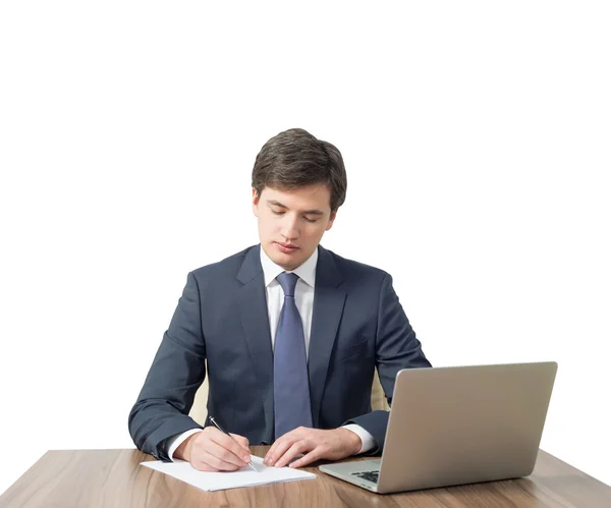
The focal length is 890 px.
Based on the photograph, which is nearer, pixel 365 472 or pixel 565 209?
pixel 365 472

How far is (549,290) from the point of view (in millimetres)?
4352

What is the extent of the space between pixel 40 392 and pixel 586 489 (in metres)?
2.82

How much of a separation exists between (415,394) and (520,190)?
8.93ft

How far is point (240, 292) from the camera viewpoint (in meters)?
2.67

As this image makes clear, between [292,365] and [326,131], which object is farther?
[326,131]

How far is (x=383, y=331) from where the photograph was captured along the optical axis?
2701mm

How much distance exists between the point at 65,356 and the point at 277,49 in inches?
68.4

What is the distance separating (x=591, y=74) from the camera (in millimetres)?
4348

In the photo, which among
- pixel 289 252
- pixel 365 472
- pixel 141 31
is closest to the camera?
pixel 365 472

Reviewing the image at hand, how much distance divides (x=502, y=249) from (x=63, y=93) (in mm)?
2196

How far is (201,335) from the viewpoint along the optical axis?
8.73 feet

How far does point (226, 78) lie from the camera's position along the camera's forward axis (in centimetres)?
414

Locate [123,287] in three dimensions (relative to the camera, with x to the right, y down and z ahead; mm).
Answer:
(-839, 155, 4125)

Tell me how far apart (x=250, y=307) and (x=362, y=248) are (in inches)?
63.0

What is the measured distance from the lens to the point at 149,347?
4.17m

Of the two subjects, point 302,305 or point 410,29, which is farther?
point 410,29

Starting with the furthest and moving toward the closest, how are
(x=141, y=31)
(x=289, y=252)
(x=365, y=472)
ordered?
(x=141, y=31) → (x=289, y=252) → (x=365, y=472)

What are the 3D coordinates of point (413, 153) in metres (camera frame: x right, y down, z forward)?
(0.52, -0.48, 4.29)

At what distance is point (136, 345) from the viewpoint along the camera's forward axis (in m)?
4.16

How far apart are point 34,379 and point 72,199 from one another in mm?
851

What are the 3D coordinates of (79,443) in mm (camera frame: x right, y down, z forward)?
(-1037, 871, 4109)

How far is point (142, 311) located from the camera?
13.6ft
